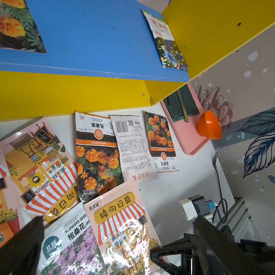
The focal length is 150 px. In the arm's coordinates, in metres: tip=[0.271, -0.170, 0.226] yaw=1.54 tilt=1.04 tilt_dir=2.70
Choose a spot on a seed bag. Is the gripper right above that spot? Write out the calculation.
Seed bag: at (116, 228)
Where the gripper would land: (46, 216)
Gap right in the image ≈ 0.133 m
Gap up in the image ≈ -0.023 m
Image right, in the arm's axes = (cos(yaw), sin(yaw)) = (cos(1.54), sin(1.54)) = (0.031, 1.000)
Image up, in the arm's axes = (-sin(yaw), cos(yaw)) = (-1.000, 0.031)
Move = gap right · image right + gap up · image up = 0.133 · (0.031, 1.000) + (-0.023) · (-1.000, 0.031) = (0.027, 0.132) m
Goal = tip + move = (0.271, -0.170) + (0.027, 0.132) = (0.298, -0.038) m
Length of the move = √(0.027² + 0.132²) = 0.135 m
Lined up (within 0.02 m)? 0.135 ≥ 0.02, so no
